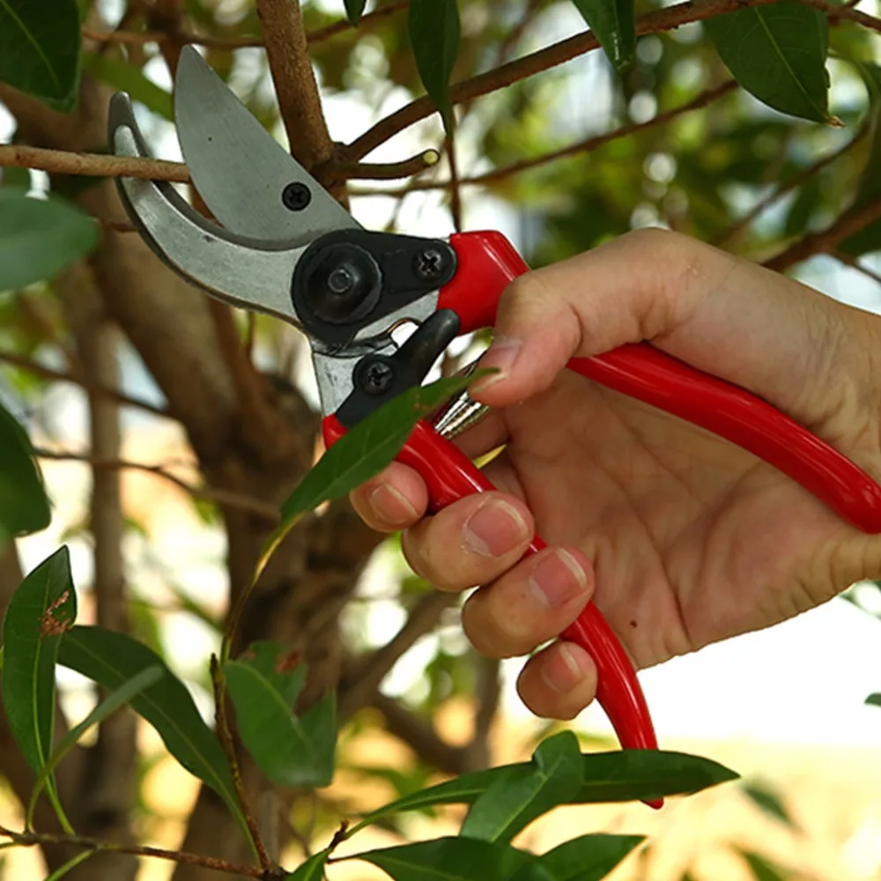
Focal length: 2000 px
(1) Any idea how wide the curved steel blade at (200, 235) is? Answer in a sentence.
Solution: I'd say 0.5 in.
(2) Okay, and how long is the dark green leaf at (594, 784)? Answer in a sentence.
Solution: I'd say 2.9 in.
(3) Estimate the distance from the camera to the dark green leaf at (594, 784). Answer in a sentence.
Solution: It's roughly 15.5 in from the lens.
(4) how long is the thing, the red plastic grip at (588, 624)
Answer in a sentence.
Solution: That's around 4.8 in.
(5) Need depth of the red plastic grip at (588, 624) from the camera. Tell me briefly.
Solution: 19.3 in from the camera.
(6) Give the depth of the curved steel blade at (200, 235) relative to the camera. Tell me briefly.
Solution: 17.7 in.
